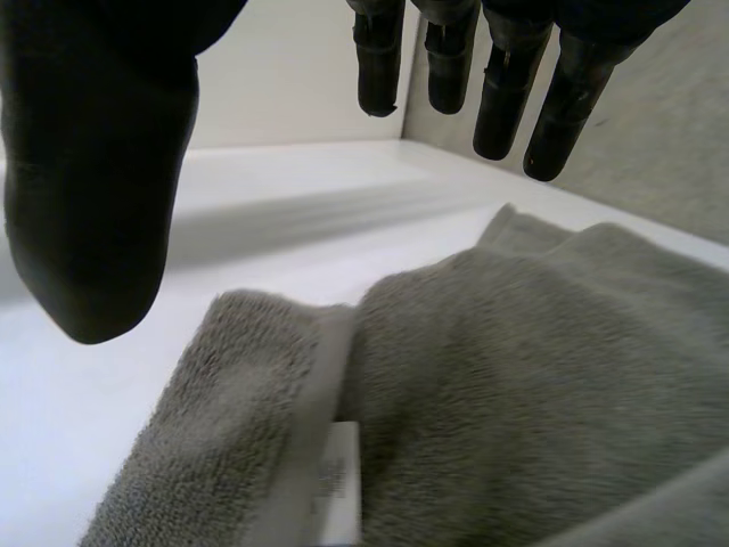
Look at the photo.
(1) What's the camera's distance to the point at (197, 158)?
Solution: about 584 millimeters
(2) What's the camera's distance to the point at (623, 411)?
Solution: about 206 millimeters
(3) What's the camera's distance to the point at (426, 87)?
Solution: about 820 millimeters
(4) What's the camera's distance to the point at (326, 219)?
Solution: about 446 millimeters
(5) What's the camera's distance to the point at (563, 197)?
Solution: about 626 millimeters
